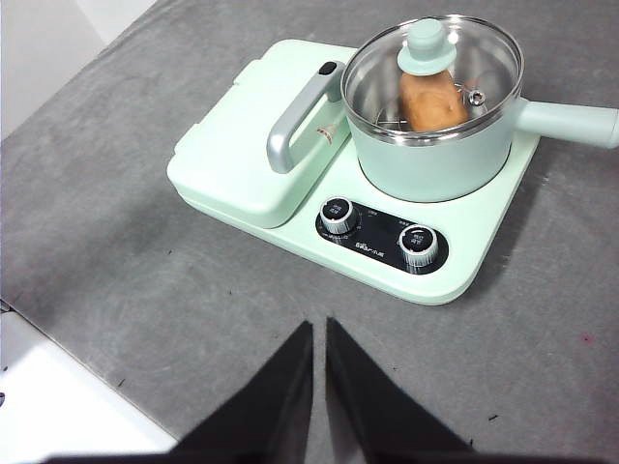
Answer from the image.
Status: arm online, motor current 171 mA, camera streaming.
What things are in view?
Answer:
A mint-green cooking appliance with two knobs, a closed cover with a silver handle, a pot with a clear lid, an orange-brown item and a dark gripper.
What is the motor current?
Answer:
The motor current is 171 mA.
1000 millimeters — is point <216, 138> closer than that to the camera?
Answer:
yes
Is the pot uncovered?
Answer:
No, the pot has a lid on it.
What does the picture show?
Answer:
A mint-green two-part cooking appliance sits on a dark grey surface, with a closed flat cover on one side and a lidded pot holding an orange-brown item on the other.
